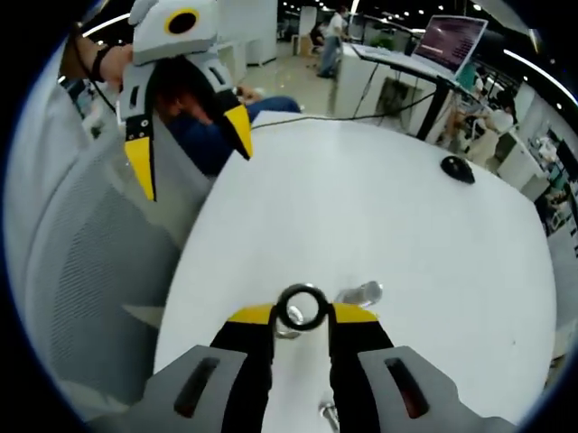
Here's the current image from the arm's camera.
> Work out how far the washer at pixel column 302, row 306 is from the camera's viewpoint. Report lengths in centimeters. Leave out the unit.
18.5
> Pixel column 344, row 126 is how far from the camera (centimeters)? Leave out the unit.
36.7
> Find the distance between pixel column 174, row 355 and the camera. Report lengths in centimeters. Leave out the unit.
14.1
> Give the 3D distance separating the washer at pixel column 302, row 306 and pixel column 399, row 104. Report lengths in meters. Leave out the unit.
2.494
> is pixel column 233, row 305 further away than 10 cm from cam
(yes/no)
Yes
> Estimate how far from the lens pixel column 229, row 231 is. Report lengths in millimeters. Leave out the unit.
230
